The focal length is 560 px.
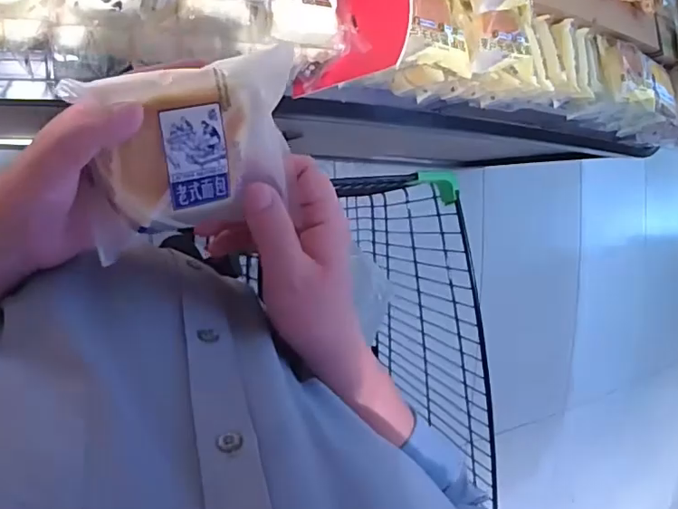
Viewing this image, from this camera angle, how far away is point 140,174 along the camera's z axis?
0.929 ft

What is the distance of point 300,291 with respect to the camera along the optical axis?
32.3 centimetres

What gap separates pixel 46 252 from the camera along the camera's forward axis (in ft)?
0.981

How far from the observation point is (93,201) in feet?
0.975

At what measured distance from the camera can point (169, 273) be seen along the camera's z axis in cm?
34.9

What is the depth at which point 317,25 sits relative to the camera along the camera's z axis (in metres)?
0.486

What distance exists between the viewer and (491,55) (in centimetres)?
56.9

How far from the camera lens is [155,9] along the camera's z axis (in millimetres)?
422
